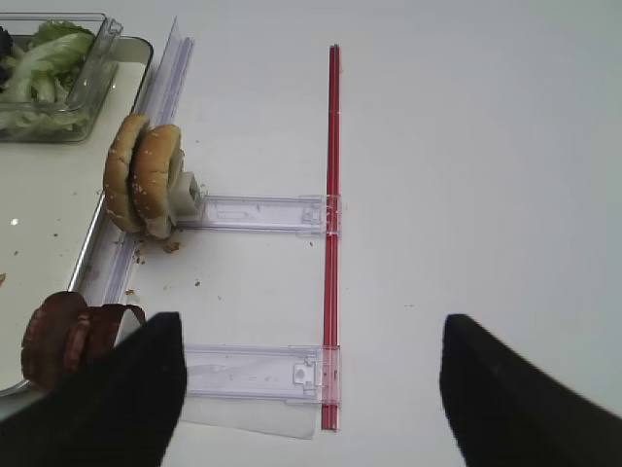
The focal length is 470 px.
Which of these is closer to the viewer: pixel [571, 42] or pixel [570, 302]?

Pixel [570, 302].

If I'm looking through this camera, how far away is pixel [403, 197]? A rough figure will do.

Approx. 42 cm.

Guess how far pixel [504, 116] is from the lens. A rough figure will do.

Approx. 47 cm.

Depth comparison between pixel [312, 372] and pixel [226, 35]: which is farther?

Pixel [226, 35].

